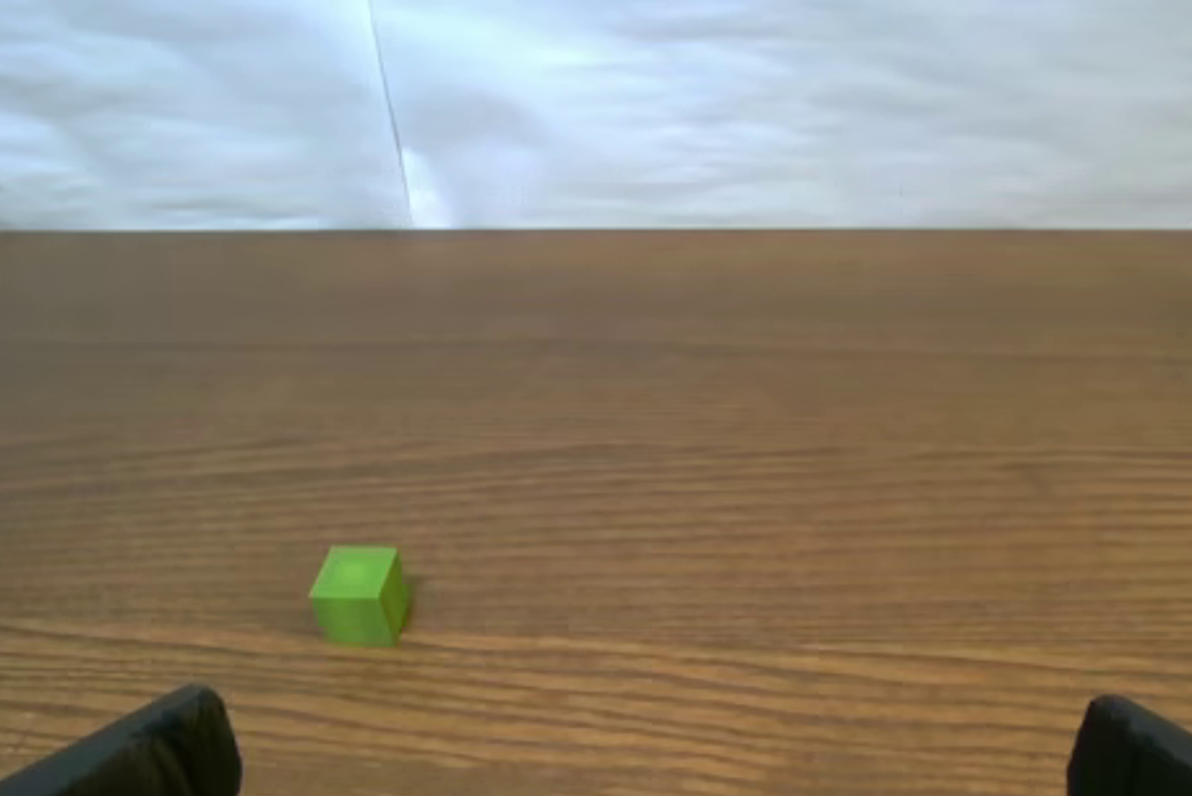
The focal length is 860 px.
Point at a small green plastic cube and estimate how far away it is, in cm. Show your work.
Location: (358, 596)
Edges: (311, 596), (408, 596)
Span in the image = 408 - 311 = 97 px
True span ~ 3.5 cm
Distance from the camera = focal length * true span / span in the image = 860 * 3.5 / 97 = 31.0 cm
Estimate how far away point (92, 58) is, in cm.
58.6
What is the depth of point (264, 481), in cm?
40.9
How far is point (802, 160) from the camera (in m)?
0.596
